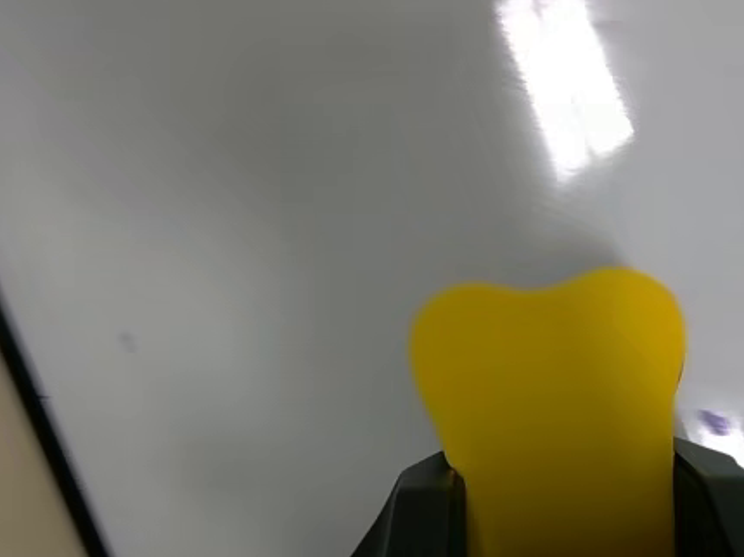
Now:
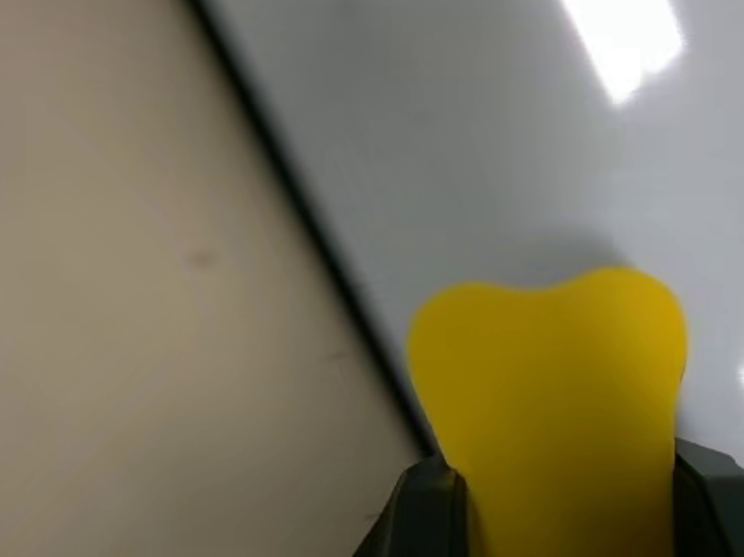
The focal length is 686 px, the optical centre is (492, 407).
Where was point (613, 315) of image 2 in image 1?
moved
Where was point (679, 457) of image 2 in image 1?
on the gripper
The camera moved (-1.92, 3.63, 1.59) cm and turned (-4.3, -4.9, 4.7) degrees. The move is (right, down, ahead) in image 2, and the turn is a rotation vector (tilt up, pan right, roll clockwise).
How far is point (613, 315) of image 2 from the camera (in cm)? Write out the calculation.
Same point in image 1: it moved, so can't triangulate
Depth by eye ≈ 8.6 cm
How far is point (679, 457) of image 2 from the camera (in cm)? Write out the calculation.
Same point in image 1: it moves with the camera, so can't triangulate
Depth by eye ≈ 8.4 cm
